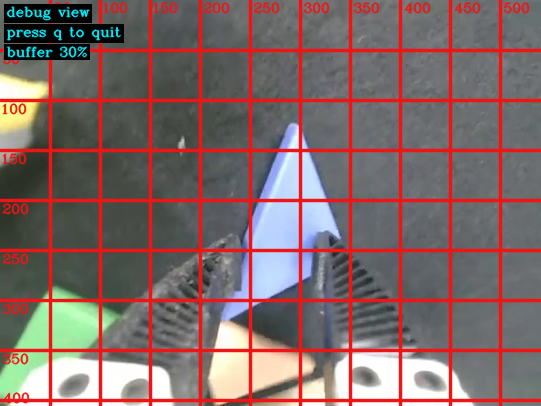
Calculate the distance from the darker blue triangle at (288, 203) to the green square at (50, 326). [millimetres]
79 millimetres

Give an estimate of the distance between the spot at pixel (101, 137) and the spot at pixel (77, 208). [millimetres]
22 millimetres

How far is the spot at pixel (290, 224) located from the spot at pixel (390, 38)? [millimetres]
71 millimetres

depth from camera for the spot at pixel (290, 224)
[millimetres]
121 millimetres

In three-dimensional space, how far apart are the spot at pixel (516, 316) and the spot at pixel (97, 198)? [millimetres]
161 millimetres

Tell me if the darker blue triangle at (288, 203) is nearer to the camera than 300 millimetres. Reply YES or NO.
YES

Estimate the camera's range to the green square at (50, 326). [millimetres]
112 millimetres

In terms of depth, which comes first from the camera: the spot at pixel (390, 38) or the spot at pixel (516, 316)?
The spot at pixel (390, 38)

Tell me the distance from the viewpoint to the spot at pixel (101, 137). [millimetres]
113 millimetres

